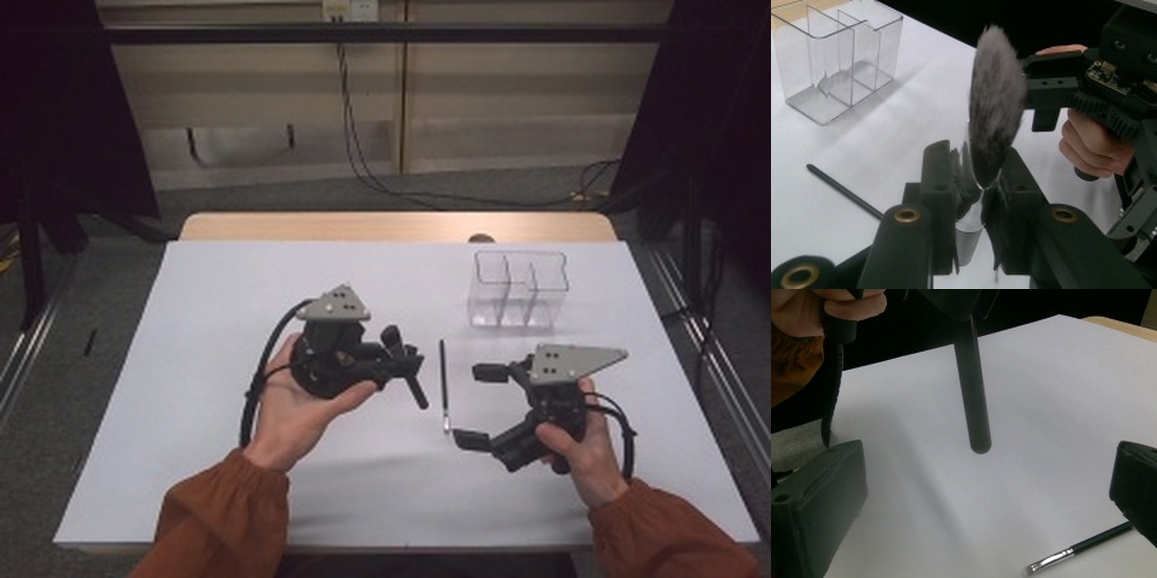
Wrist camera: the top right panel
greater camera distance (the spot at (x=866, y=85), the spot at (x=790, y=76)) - The spot at (x=866, y=85).
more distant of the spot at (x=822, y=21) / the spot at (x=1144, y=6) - The spot at (x=822, y=21).
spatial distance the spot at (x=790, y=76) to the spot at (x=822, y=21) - 63 mm.
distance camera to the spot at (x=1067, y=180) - 364 mm.
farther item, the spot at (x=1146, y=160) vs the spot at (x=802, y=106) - The spot at (x=802, y=106).
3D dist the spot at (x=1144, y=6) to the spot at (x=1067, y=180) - 237 mm.
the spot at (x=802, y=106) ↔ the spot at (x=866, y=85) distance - 73 mm.
